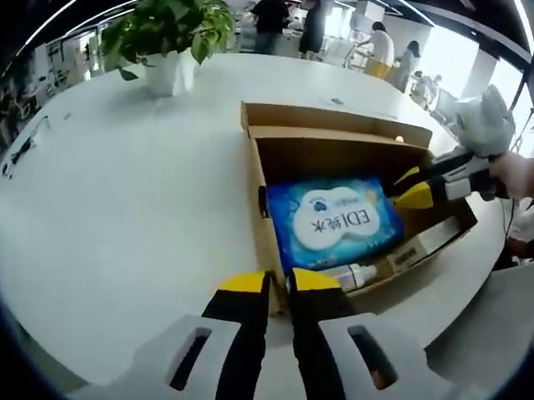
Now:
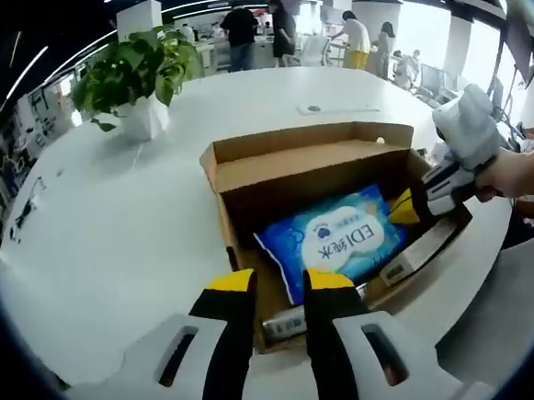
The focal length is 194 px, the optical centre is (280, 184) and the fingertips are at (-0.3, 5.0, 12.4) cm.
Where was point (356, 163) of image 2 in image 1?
[379, 147]
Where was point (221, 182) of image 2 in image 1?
[255, 131]
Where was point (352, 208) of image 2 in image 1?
[352, 191]
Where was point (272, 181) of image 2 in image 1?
[305, 140]
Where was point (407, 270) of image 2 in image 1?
[420, 254]
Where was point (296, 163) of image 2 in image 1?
[324, 135]
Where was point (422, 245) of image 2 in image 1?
[431, 235]
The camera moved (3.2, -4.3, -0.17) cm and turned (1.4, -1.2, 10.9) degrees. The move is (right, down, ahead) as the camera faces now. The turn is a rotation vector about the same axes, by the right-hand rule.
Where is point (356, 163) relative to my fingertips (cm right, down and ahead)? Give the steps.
In image 1: (379, 147)
Lens distortion: too large to triangulate
Depth by eye: about 23.5 cm
Right of the camera: about 9.8 cm
Down from the camera: about -2.7 cm
From the fingertips = (right, down, depth) - fingertips = (9.8, -2.7, 23.5) - (-0.3, 5.0, 12.4) = (10.1, -7.7, 11.1) cm
Is that point where the fingertips would close? no
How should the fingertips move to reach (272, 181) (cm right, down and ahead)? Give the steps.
In image 1: (305, 140)
Lens distortion: small
Corrected for the turn = (305, 140) rotated by (-1.4, 1.2, -10.9) degrees = (301, 141)
Shift in y = 141 - 181 = -40 px
Pixels from centre = 141 - 184 = -43 px
Depth = (focal length * move down - pixels from centre * move ahead) / shift = (194 * (-4.3) - (-43) * (-0.17)) / (-40) = (-834.2 - 7.31) / (-40) = -841.51 / (-40) = 21.0 cm
Right of the camera = (x - centre x) * depth / focal length = (272 - 280) * 21.0 / 194 = -0.9 cm
Down from the camera = (y - centre y) * depth / focal length = (181 - 184) * 21.0 / 194 = -0.3 cm
From the fingertips = (right, down, depth) - fingertips = (-0.9, -0.3, 21.0) - (-0.3, 5.0, 12.4) = (-0.6, -5.3, 8.6) cm
Is that point where the fingertips would close? no
